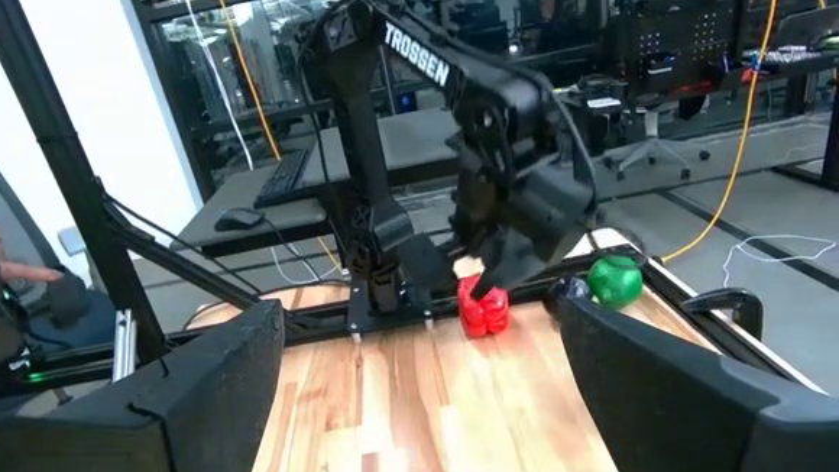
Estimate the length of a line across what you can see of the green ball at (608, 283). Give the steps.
Physical span ≈ 6.5 cm
Edges: (588, 283), (641, 283)
Apparent span = 641 − 588 = 53 px
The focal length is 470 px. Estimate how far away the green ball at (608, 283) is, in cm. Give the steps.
Depth = focal length × physical span ÷ apparent span = 470 × 6.5 ÷ 53 = 57.6 cm
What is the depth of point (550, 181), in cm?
42.5
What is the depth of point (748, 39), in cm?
205.4
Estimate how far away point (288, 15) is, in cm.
331.0
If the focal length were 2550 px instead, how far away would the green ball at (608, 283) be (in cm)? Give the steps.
Depth = focal length × physical span ÷ apparent span = 2550 × 6.5 ÷ 53 = 312.7 cm
